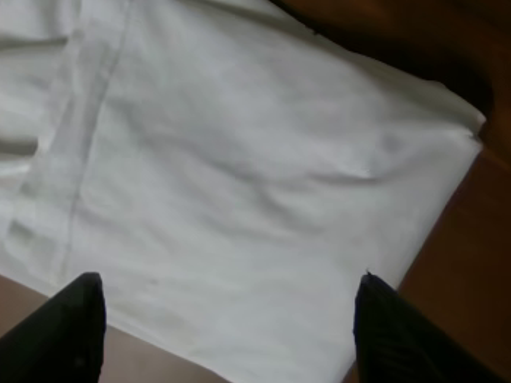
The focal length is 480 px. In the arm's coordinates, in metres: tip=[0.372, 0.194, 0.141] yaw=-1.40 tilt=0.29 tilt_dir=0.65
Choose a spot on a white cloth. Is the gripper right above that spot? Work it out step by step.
White cloth: at (240, 176)
Spot straight below the gripper: (272, 156)
Gap right in the image ≈ -0.017 m
Gap up in the image ≈ -0.010 m
Image right, in the arm's axes = (cos(yaw), sin(yaw)) = (cos(-1.40), sin(-1.40)) = (0.170, -0.985)
Image up, in the arm's axes = (-sin(yaw), cos(yaw)) = (0.985, 0.170)
Move = gap right × image right + gap up × image up = -0.017 × (0.170, -0.985) + (-0.010) × (0.985, 0.170) = (-0.013, 0.015) m
Goal = tip + move = (0.372, 0.194) + (-0.013, 0.015) = (0.359, 0.209) m
Distance to move = √((-0.013)² + 0.015²) = 0.01985 m
Lined up (within 0.02 m)? 0.01985 < 0.02, so yes
